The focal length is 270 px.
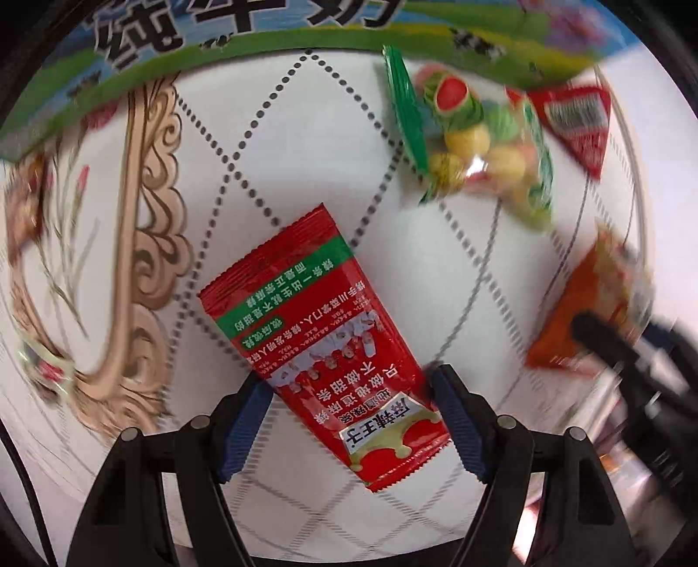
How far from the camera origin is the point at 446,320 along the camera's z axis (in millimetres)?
139

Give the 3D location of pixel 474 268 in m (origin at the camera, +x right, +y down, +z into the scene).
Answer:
(0.072, -0.017, 0.138)

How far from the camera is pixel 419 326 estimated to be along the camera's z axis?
13.6 cm

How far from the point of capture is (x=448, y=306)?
0.453 ft

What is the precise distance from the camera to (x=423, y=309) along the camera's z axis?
0.444ft

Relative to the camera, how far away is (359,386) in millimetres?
110

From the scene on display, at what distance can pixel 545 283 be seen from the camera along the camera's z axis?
5.79 inches

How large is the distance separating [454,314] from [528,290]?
61 mm

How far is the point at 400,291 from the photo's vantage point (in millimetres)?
132

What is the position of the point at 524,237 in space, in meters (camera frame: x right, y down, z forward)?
(0.112, -0.038, 0.140)

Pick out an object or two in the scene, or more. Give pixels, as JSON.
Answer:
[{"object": "long red sachet", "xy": [323, 332]}, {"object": "small wrapped sweet", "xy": [44, 362]}]

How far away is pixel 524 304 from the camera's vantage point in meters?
0.146
